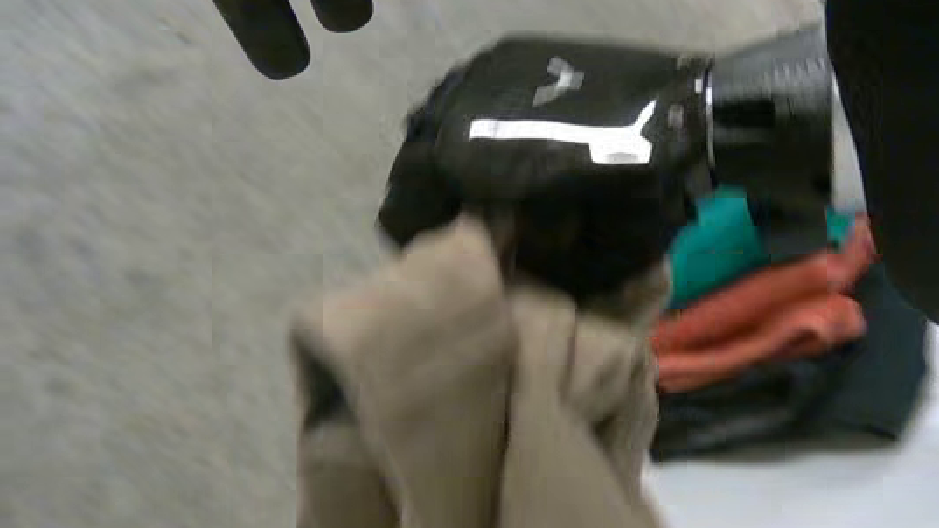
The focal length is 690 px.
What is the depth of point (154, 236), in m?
0.605
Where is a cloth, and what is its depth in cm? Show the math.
Location: (789, 312)
Edges: (749, 277), (791, 357)
Size in pixels = sqrt((791 - 749)^2 + (357 - 277)^2) = 90 px
True size: about 6.9 cm
Depth = focal length * true size / size in pixels = 690 * 6.9 / 90 = 52.9 cm
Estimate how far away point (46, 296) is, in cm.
53.2
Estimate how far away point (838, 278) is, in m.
0.525
